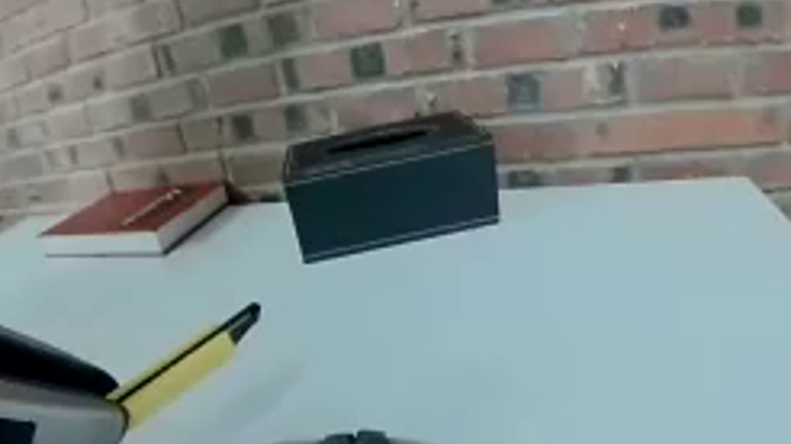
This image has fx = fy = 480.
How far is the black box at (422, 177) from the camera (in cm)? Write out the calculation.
Physical span ≈ 19.8 cm
Edge pixels: (290, 206), (497, 162)
Span in pixels = √((497 - 290)² + (206 - 162)²) = 212 px
Distance = focal length × physical span / span in pixels = 480 × 19.8 / 212 = 44.8 cm
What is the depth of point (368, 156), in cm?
44.2
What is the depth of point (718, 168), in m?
0.482
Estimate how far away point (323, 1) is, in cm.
55.0
